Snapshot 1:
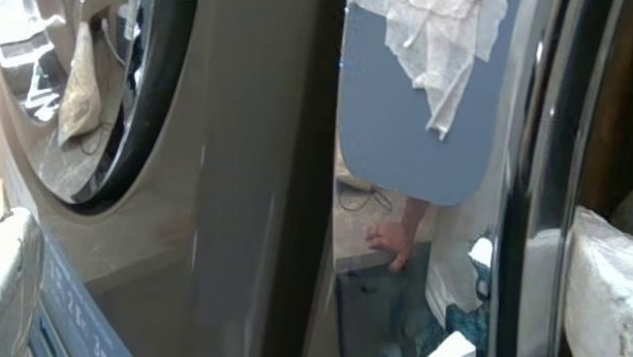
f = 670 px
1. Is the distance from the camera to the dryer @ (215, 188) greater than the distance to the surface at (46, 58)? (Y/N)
N
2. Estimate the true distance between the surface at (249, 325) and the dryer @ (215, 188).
7.8 centimetres
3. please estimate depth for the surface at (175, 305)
39.5 centimetres
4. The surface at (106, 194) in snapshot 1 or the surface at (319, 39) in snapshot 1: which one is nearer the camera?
The surface at (319, 39) in snapshot 1
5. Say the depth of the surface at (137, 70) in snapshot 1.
38.5 centimetres
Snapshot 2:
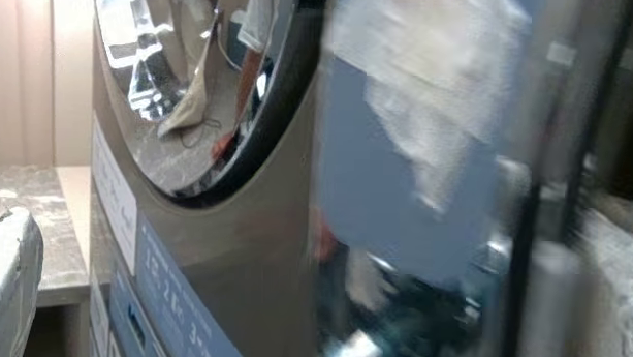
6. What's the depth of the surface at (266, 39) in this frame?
42.3 centimetres
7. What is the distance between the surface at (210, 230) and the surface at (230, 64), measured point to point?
13.2 centimetres
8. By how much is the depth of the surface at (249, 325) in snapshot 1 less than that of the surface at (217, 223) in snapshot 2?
14.8 centimetres
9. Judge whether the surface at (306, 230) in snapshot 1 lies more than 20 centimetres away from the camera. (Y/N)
Y
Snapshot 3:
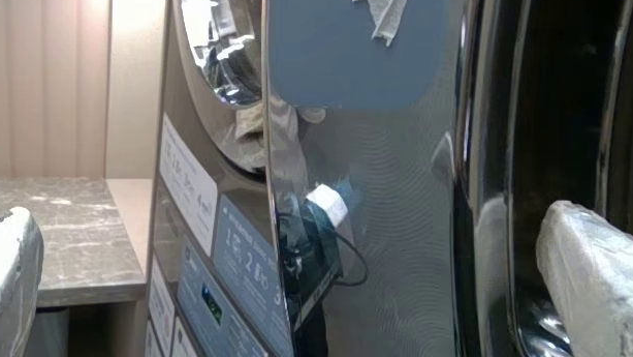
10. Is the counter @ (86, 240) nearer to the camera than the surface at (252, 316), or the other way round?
The surface at (252, 316)
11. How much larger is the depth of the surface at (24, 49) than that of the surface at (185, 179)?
60.3 centimetres
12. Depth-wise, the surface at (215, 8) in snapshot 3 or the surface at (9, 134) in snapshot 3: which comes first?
The surface at (215, 8) in snapshot 3
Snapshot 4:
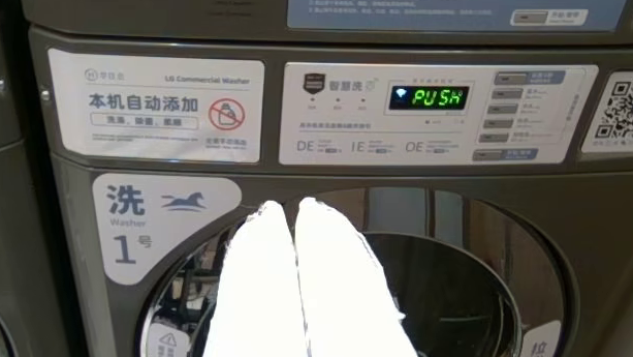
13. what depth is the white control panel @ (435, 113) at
63.0 centimetres
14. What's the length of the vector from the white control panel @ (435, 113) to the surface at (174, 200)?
25.8 centimetres
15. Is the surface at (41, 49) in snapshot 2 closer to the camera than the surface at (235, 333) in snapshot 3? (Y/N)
N
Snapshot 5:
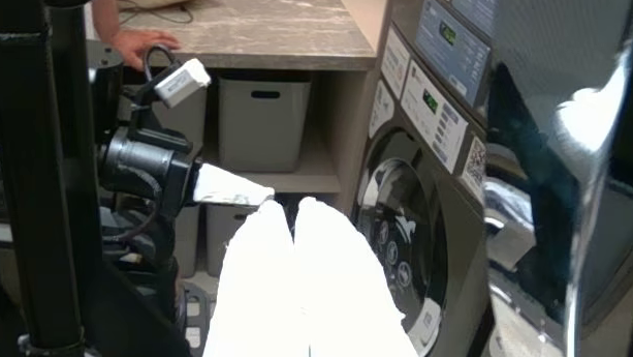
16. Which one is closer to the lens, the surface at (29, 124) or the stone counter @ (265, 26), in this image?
The surface at (29, 124)
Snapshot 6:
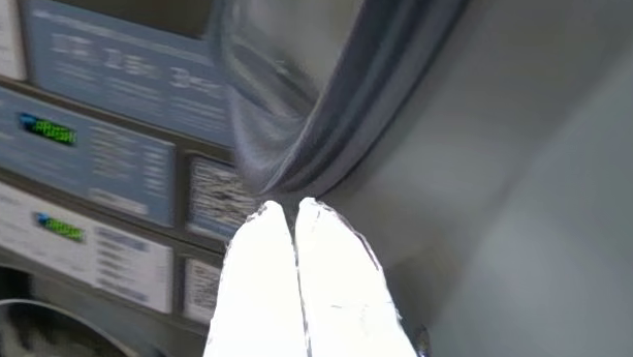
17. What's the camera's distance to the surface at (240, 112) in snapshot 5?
185.8 centimetres
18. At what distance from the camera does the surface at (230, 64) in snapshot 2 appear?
47.3 centimetres
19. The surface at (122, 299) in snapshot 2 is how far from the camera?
76.9 centimetres
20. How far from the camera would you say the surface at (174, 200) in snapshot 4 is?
65.7 centimetres
